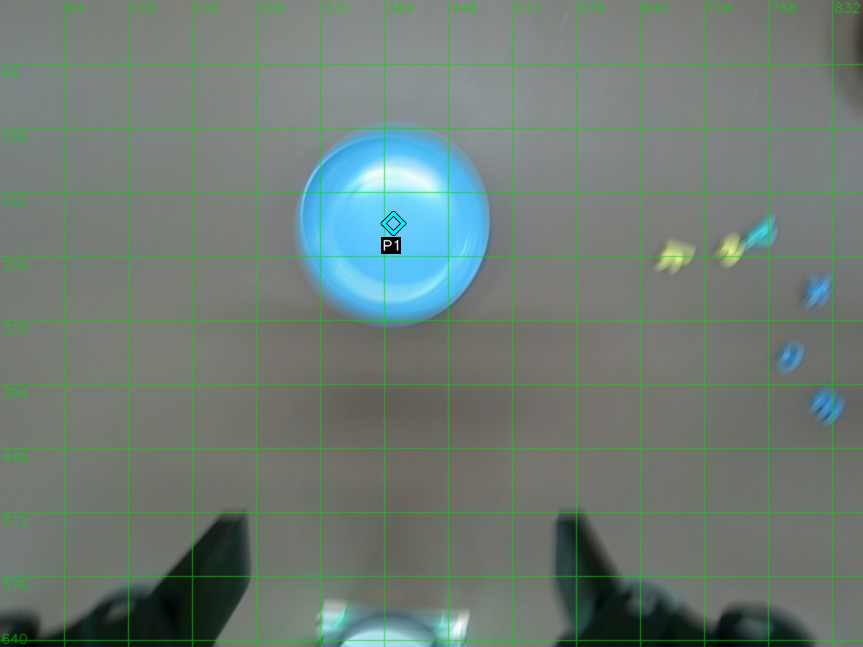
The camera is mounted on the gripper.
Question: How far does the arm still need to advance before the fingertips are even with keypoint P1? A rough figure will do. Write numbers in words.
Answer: Forty-one centimetres.

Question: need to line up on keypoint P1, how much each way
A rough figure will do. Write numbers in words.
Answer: Left: four centimetres, up: fourteen centimetres.

